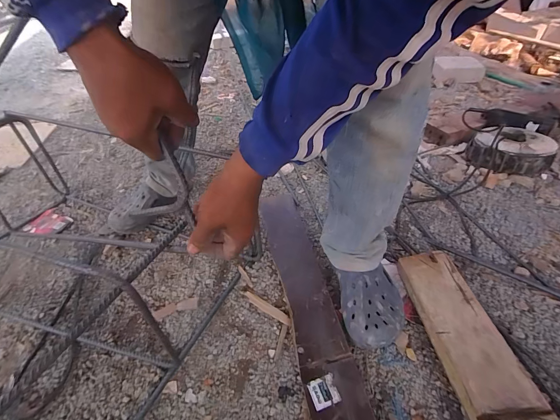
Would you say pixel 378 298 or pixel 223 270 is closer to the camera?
pixel 378 298

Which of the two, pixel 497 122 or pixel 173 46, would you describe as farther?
pixel 497 122

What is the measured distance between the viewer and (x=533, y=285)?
60.0cm

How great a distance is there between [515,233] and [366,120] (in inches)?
23.00

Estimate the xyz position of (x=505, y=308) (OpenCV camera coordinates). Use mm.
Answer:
(422, 184, 577)

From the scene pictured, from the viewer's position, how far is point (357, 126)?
386mm

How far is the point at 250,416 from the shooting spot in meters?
0.470

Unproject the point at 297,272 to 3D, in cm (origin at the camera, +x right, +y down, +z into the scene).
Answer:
(3.7, 13.4, 65.6)

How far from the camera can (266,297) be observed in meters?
0.633

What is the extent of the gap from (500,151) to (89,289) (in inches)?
42.87

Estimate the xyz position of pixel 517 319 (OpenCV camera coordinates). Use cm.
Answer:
(43.2, 20.0, 55.9)

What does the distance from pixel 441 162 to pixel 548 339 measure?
57.9 centimetres

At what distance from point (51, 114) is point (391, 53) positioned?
1908mm

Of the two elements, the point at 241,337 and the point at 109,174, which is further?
the point at 109,174

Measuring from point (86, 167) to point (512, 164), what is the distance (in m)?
1.352

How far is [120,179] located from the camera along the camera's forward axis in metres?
1.019

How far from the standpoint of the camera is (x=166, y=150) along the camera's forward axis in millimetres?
322

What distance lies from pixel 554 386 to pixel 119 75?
27.79 inches

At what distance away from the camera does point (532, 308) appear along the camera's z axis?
569 mm

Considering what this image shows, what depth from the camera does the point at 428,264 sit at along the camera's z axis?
23.91 inches

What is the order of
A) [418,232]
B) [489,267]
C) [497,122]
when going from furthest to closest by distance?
[497,122] > [418,232] > [489,267]

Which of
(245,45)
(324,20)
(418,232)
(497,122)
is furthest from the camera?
(497,122)

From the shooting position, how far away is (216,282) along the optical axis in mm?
674
